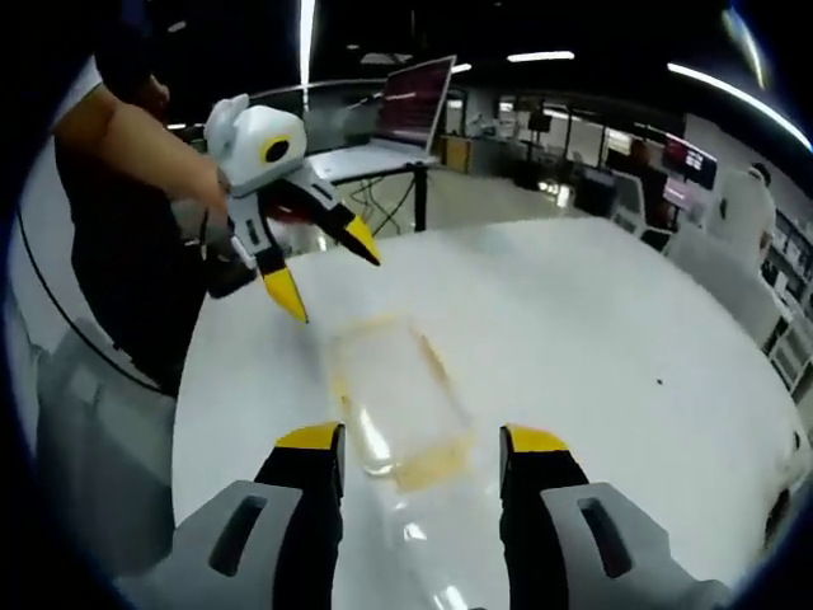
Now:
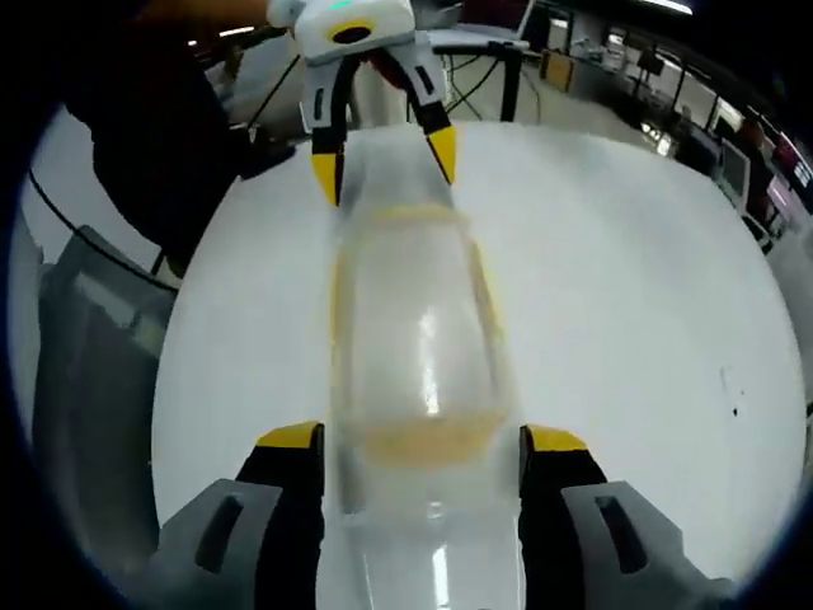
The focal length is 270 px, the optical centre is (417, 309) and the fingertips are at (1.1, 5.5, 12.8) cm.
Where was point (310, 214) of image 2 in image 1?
[281, 329]
